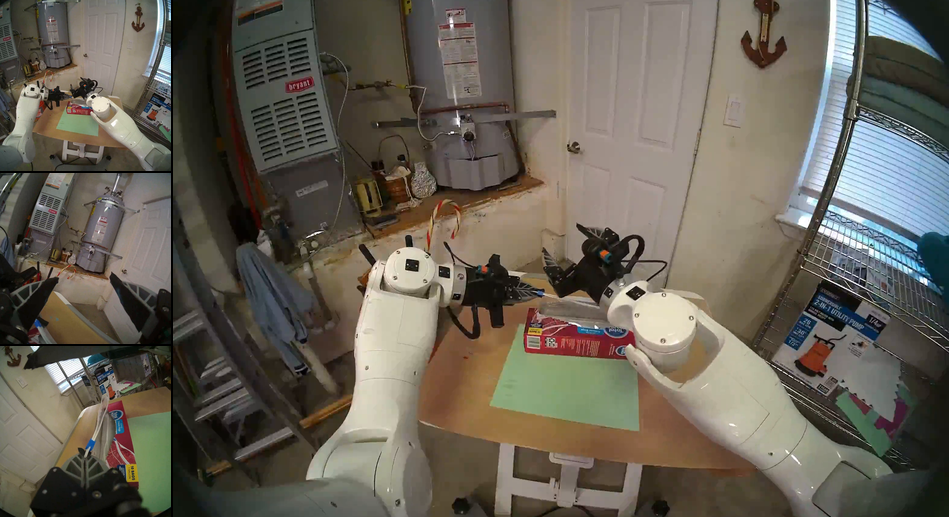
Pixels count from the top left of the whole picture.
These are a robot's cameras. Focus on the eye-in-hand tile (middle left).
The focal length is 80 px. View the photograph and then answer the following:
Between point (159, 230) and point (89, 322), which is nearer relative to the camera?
point (89, 322)

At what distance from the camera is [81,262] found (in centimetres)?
153.6

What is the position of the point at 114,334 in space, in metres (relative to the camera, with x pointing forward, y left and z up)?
(1.046, -0.425, -1.111)

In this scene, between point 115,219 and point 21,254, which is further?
point 115,219

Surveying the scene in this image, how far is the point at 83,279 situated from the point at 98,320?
71.5 centimetres

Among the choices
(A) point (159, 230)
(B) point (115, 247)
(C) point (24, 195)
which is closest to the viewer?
(A) point (159, 230)

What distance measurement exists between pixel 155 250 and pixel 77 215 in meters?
1.619

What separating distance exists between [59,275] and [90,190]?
1978 millimetres

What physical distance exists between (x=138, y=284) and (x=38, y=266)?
1313mm

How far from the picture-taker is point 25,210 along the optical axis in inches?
46.93

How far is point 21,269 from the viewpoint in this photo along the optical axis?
1.127m

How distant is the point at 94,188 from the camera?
5.791ft

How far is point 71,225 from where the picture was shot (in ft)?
5.941

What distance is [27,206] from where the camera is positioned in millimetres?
1213

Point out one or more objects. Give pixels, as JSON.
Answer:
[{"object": "zipper", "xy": [37, 323]}]

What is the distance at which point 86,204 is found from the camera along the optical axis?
176.8 centimetres

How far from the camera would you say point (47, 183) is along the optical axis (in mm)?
943

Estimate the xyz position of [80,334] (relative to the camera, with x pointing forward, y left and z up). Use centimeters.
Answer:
(25.7, 1.8, -26.7)
